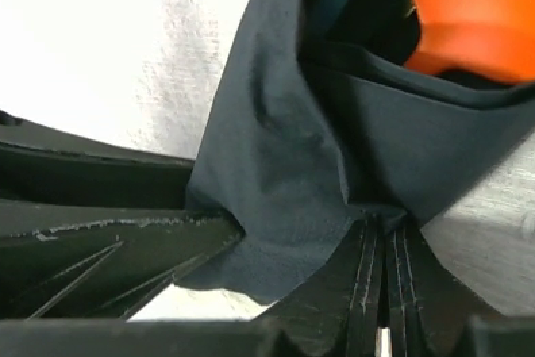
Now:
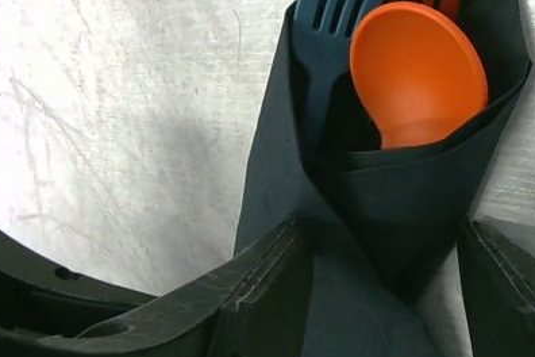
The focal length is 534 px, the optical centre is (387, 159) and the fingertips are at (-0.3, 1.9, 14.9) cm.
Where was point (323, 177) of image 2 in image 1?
[326, 75]
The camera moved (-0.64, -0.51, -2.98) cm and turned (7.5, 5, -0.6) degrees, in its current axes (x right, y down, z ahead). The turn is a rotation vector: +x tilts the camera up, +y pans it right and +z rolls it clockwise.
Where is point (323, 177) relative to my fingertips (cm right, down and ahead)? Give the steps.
Match in image 1: (326, 75)
Lens distortion: small
Corrected for the turn = (326, 75) rotated by (-7.5, -5, 0.6) degrees = (280, 144)
Shift in x = 280 - 323 = -43 px
Pixels from centre = 280 - 387 = -107 px
Depth = (focal length * move right - pixels from centre * move ahead) / shift = (534 * (-0.64) - (-107) * (-2.98)) / (-43) = (-341.76 - 318.86) / (-43) = -660.62 / (-43) = 15.4 cm
Right of the camera = (x - centre x) * depth / focal length = (323 - 387) * 15.4 / 534 = -1.8 cm
Down from the camera = (y - centre y) * depth / focal length = (177 - 159) * 15.4 / 534 = 0.5 cm
Offset = (right, down, depth) - fingertips = (-1.8, 0.5, 15.4) - (-0.3, 1.9, 14.9) = (-1.5, -1.4, 0.5) cm
Would closing now pinch that exact spot? maybe
